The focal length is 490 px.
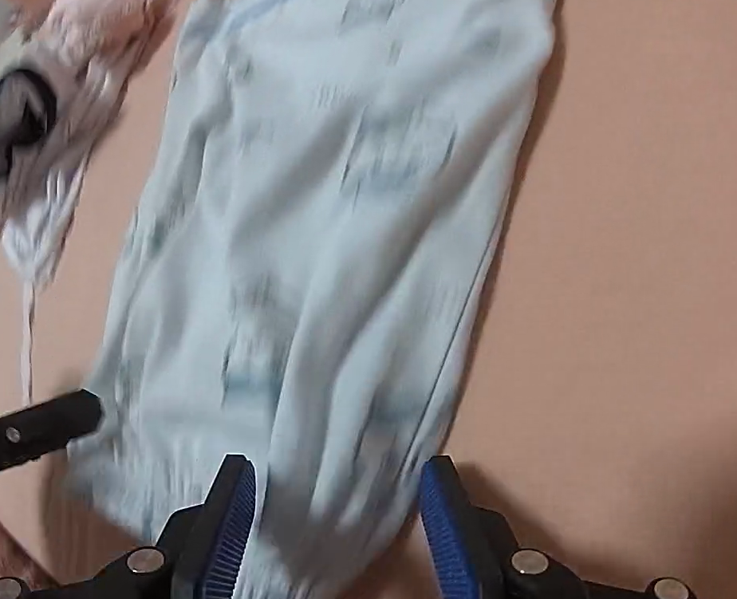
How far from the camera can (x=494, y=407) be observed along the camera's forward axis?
121mm

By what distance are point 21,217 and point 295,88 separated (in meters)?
0.325

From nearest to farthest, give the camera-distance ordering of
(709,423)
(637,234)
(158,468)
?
(709,423) → (637,234) → (158,468)

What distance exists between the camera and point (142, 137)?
0.976 feet

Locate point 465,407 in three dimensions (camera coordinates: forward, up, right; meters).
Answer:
(0.124, -0.028, 0.025)

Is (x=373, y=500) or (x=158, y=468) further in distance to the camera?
(x=158, y=468)

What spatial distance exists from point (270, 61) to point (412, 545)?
0.684ft

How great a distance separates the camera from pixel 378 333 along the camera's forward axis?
0.428 ft

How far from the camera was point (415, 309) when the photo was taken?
131mm

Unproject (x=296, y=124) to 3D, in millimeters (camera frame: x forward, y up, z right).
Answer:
(180, 68, -27)

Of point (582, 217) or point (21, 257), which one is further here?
point (21, 257)

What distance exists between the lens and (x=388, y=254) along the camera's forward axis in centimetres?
13.6

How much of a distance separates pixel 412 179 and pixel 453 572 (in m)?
0.105

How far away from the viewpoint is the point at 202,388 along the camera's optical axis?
0.158 metres

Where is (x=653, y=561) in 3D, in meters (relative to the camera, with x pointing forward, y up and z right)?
(0.088, -0.058, 0.068)

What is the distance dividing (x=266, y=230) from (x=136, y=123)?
0.224 m

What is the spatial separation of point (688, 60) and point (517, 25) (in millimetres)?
60

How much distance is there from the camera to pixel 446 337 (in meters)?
0.127

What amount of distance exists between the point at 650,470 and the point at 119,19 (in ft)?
1.501

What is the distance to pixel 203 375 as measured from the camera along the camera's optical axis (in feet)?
0.524

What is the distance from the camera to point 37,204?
0.347m

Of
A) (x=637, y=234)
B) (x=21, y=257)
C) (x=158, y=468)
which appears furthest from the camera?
(x=21, y=257)

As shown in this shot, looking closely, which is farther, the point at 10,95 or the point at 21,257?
the point at 21,257
